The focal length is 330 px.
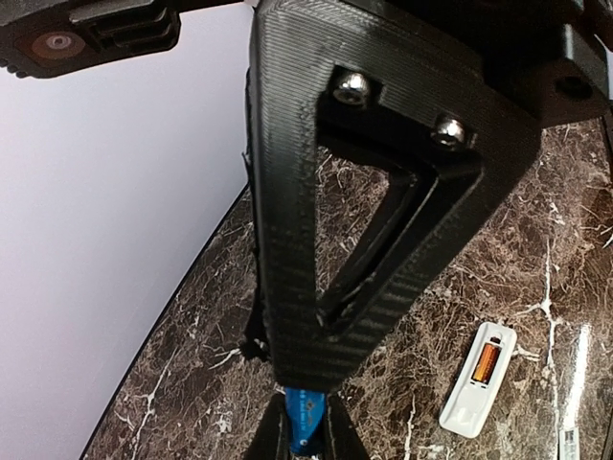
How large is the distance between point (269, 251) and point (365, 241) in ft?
0.12

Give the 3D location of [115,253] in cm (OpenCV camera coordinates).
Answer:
(-32.6, 3.9, 52.4)

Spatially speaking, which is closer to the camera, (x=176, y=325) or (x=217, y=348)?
(x=217, y=348)

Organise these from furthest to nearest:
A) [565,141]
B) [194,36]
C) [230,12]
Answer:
1. [230,12]
2. [194,36]
3. [565,141]

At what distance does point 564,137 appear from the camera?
439 millimetres

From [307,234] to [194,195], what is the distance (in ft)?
2.07

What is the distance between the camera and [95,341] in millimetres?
498

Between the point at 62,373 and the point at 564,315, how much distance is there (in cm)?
77.0

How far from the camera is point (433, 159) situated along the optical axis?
0.222 ft

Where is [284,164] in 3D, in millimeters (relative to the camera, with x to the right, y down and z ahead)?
(-2, -11, 55)

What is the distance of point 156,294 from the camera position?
23.59 inches

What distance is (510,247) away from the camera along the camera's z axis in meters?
0.38

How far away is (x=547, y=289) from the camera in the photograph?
0.33 meters

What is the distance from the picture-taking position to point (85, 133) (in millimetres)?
451

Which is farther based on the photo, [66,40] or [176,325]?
[176,325]

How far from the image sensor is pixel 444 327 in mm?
364

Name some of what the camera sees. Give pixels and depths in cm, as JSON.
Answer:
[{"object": "thin orange-red battery", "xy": [486, 362], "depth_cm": 30.1}, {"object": "thin blue battery", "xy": [305, 422], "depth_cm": 7.4}]

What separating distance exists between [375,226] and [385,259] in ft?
0.07
